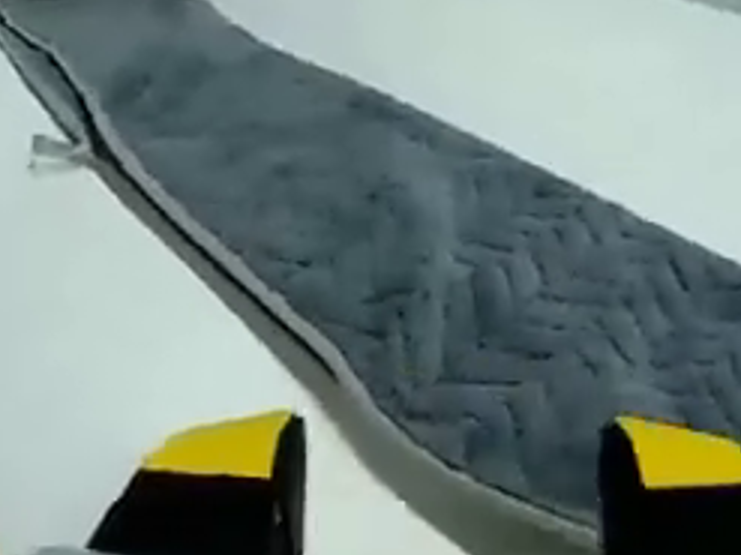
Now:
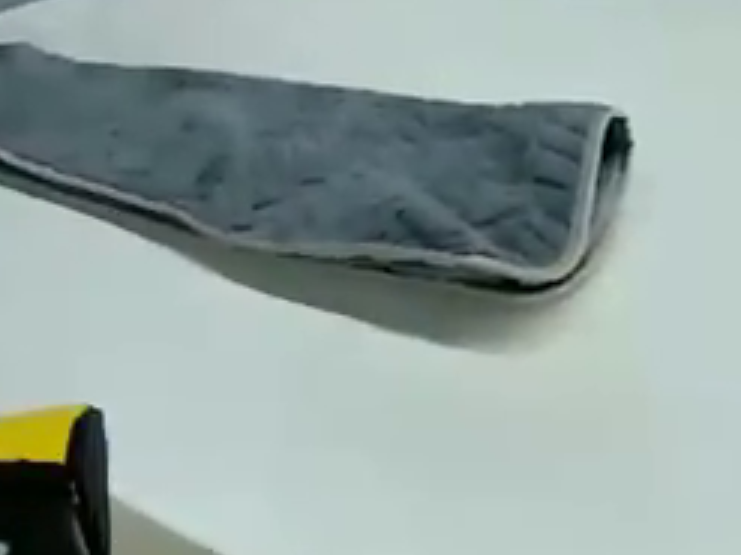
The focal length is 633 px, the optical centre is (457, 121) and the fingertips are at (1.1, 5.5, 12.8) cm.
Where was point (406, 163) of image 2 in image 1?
[656, 354]
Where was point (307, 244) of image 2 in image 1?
[509, 480]
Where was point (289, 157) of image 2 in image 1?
[503, 298]
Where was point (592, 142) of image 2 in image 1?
out of view
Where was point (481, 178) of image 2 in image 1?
out of view
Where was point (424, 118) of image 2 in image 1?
[683, 273]
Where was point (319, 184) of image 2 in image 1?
[538, 365]
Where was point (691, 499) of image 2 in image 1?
out of view
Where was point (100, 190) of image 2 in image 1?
[233, 267]
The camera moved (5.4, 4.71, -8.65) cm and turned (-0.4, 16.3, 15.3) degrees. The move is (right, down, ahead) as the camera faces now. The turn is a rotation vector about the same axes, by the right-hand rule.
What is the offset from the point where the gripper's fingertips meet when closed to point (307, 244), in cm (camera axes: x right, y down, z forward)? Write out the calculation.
Match in image 1: (509, 480)
Lens distortion: too large to triangulate
Depth by eye ≈ 23.5 cm
Right of the camera ≈ -5.8 cm
Down from the camera ≈ 4.7 cm
From the fingertips = (right, down, depth) - fingertips = (-5.8, 4.7, 23.5) - (1.1, 5.5, 12.8) = (-6.9, -0.8, 10.7) cm
Between the fingers? no
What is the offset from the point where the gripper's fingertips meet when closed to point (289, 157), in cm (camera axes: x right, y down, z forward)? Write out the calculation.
Match in image 1: (503, 298)
Lens distortion: small
Corrected for the turn = (503, 298) rotated by (0.4, -16.3, -15.3) degrees = (369, 301)
Parallax in y = 301 - 157 = 144 px
Pixels from centre = 301 - 121 = 180 px
Depth = (focal length × move down - pixels from centre × move ahead) / parallax = (633 × 4.71 - 180 × (-8.65)) / 144 = (2981.43 - (-1557)) / 144 = 4538.43 / 144 = 31.5 cm
Right of the camera ≈ -8.6 cm
Down from the camera ≈ 1.8 cm
From the fingertips = (right, down, depth) - fingertips = (-8.6, 1.8, 31.5) - (1.1, 5.5, 12.8) = (-9.7, -3.7, 18.7) cm
Between the fingers? no
